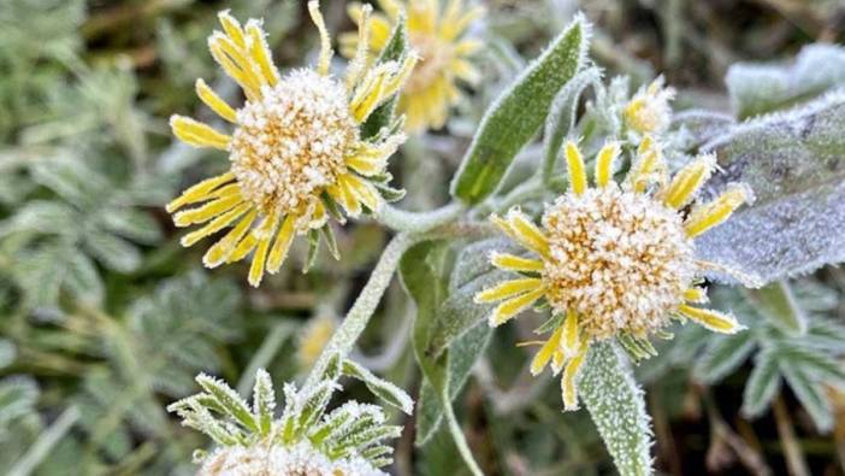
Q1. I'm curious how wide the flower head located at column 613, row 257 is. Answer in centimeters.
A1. 2.9 cm

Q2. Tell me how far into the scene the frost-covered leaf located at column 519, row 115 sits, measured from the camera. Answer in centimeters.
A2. 19.8 cm

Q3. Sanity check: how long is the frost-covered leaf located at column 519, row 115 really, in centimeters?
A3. 2.6 cm

